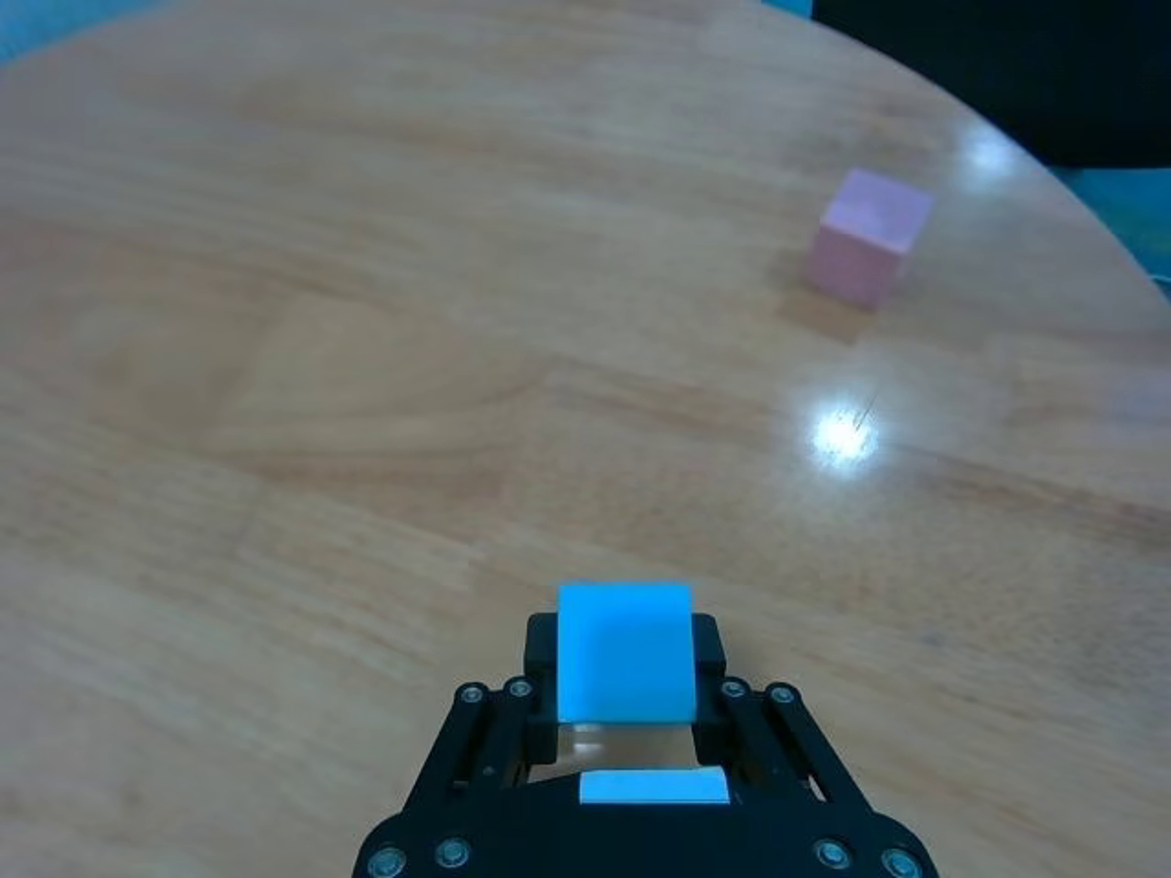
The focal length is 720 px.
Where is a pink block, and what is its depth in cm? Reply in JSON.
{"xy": [871, 224], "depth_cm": 23.8}
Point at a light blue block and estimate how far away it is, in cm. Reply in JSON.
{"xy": [624, 635], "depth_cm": 14.9}
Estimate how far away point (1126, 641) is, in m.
0.20
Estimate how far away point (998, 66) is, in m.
0.84
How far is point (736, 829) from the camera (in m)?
0.10
